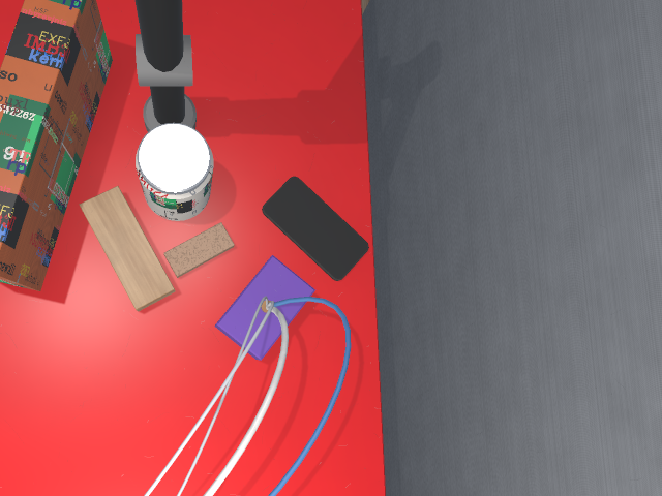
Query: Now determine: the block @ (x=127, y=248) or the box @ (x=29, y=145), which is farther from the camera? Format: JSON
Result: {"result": "block"}
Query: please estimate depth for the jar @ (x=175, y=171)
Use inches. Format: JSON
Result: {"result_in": 25.5}
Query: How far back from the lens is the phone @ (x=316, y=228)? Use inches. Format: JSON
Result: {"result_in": 32.0}
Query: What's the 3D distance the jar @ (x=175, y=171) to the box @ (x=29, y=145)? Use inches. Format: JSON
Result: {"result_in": 5.8}
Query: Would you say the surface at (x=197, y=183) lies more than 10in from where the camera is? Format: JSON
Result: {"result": true}
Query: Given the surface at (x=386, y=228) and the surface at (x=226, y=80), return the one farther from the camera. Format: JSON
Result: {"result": "surface at (x=386, y=228)"}
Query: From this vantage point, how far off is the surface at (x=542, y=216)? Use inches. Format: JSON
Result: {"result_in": 33.6}
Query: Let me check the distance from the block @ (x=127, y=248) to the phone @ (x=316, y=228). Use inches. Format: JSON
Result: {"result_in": 9.8}
